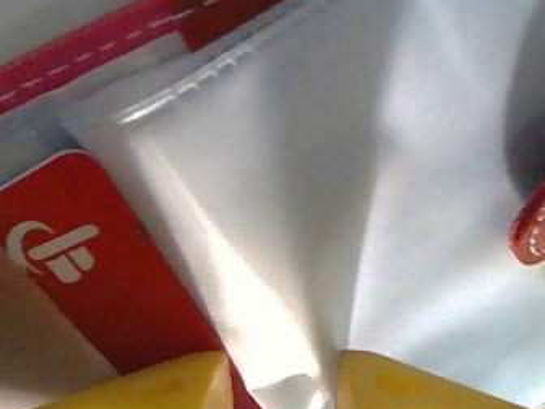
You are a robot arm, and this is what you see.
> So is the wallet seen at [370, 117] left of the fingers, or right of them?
Right.
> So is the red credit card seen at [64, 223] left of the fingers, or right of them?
Left.
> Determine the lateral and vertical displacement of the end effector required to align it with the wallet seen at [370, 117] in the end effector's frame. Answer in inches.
Move 0.5 in right and 1.5 in up.
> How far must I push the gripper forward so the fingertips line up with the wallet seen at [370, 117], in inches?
Around 0.4 in forward.
